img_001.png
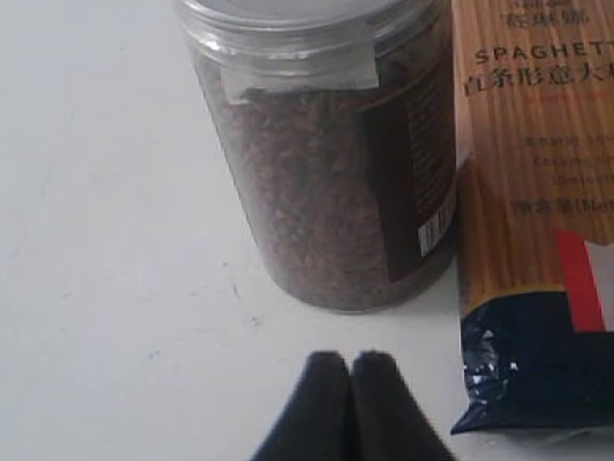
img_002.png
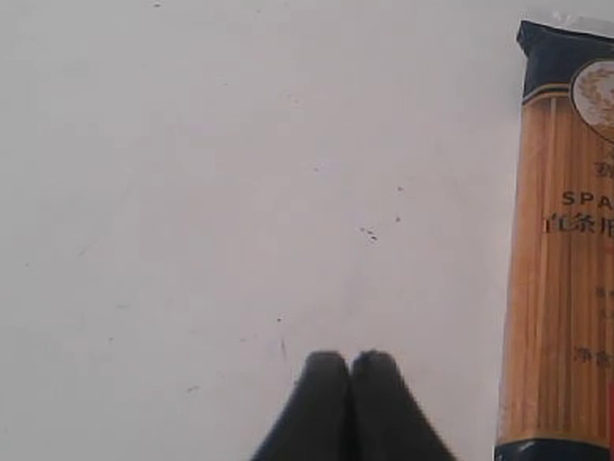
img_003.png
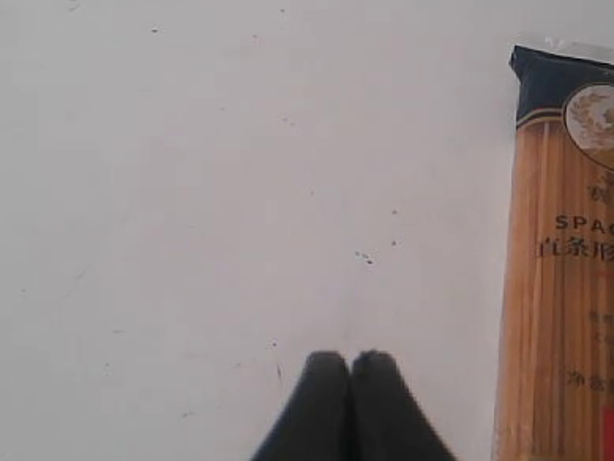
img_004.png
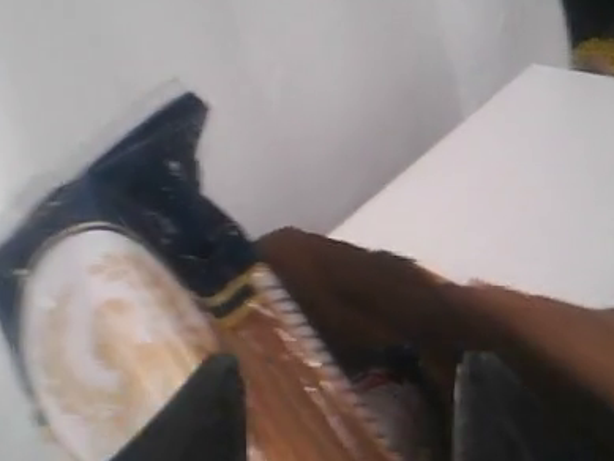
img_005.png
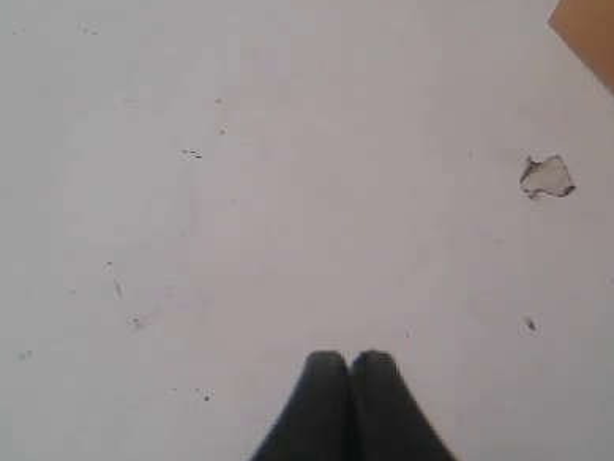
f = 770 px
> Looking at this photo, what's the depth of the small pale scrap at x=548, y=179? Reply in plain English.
The depth at the small pale scrap at x=548, y=179 is 296 millimeters.
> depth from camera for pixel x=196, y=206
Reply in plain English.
From where the picture was taken, pixel x=196, y=206 is about 293 millimeters away.
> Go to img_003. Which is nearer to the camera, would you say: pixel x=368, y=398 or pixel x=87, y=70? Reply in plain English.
Checking pixel x=368, y=398 against pixel x=87, y=70, the one with less depth is pixel x=368, y=398.
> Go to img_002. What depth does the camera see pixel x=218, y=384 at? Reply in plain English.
The z-distance from the camera to pixel x=218, y=384 is 276 millimeters.
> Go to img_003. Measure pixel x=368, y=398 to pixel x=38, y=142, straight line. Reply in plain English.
As the crow flies, pixel x=368, y=398 to pixel x=38, y=142 is 316 millimeters.
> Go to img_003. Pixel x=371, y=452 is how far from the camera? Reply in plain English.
The range from the camera to pixel x=371, y=452 is 88 millimeters.
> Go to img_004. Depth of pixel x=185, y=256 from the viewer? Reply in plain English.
Measured from the camera, pixel x=185, y=256 is 210 millimeters away.
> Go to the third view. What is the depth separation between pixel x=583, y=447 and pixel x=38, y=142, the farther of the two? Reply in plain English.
From the camera, pixel x=38, y=142 is more distant than pixel x=583, y=447 by 135 millimeters.
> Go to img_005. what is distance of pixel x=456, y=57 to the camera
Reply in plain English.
The camera is separated from pixel x=456, y=57 by 347 millimeters.
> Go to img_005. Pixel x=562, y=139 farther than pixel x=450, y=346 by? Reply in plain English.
The depth gap between pixel x=450, y=346 and the farther pixel x=562, y=139 is 60 millimeters.
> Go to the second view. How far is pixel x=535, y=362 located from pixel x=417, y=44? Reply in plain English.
The distance separating pixel x=535, y=362 and pixel x=417, y=44 is roughly 233 millimeters.
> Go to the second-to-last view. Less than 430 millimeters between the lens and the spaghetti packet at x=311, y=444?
yes
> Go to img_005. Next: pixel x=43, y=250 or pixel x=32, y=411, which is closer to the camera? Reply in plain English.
For pixel x=43, y=250 versus pixel x=32, y=411, closer to the camera is pixel x=32, y=411.
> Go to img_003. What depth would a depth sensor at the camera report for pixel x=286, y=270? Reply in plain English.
Pixel x=286, y=270 lies at roughly 325 millimeters from the camera.
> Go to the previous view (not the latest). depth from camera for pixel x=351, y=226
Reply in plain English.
The depth at pixel x=351, y=226 is 707 millimeters.
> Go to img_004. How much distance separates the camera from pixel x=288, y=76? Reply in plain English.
Along the camera's viewing axis, pixel x=288, y=76 is 718 millimeters out.
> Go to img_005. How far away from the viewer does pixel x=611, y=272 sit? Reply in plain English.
The distance between the lens and pixel x=611, y=272 is 266 millimeters.
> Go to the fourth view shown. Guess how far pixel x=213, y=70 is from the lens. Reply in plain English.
Measured from the camera, pixel x=213, y=70 is 656 millimeters away.
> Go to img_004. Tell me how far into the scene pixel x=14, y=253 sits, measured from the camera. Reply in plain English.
From where the picture was taken, pixel x=14, y=253 is about 217 millimeters away.
